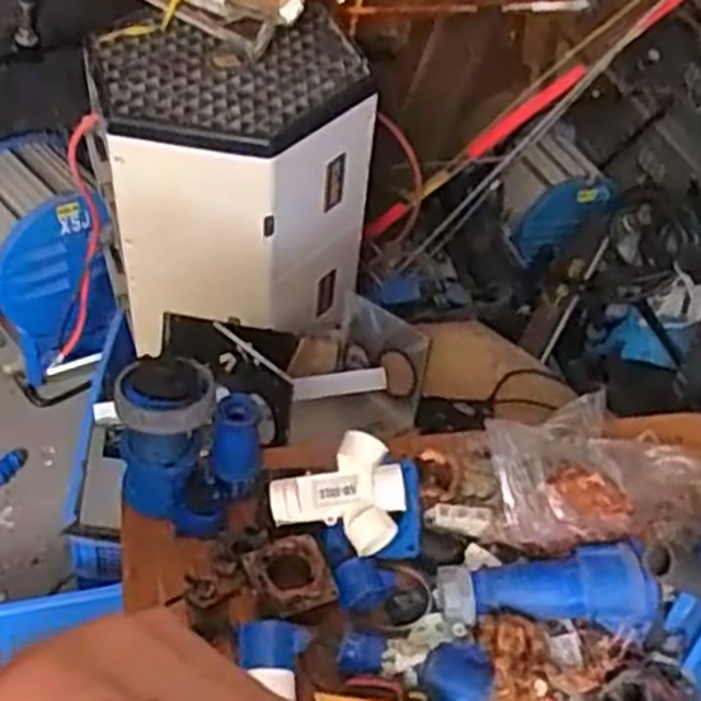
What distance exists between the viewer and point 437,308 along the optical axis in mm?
1918

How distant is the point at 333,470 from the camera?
1009mm

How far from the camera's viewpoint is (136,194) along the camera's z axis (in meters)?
1.432

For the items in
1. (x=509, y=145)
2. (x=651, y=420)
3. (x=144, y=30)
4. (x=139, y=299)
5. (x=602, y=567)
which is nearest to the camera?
(x=602, y=567)

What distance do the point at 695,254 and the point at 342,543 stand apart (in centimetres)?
110.1

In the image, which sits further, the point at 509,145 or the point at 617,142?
the point at 617,142

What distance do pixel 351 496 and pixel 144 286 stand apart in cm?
78.2

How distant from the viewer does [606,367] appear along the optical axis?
1834 mm

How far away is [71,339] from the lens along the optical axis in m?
1.943

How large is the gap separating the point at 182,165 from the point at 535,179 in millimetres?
1138

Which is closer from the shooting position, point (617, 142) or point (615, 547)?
point (615, 547)

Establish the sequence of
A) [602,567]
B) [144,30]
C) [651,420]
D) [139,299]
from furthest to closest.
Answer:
1. [139,299]
2. [144,30]
3. [651,420]
4. [602,567]

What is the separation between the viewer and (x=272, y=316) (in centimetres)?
162.3

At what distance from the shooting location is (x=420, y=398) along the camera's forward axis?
1.589m

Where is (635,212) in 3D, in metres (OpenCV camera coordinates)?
(0.601, -0.300, 1.923)

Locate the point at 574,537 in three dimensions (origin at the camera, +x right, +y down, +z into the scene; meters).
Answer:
(0.223, 0.185, 0.940)

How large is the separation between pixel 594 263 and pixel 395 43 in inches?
25.74

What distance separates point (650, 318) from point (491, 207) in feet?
2.033

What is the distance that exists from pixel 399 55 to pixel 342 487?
1307 millimetres

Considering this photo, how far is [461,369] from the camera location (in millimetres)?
1660

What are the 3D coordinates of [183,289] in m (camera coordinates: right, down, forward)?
(-0.310, -0.114, 1.592)

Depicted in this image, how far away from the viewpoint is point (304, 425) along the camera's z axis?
1.528m

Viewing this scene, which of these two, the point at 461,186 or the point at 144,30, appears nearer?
the point at 144,30
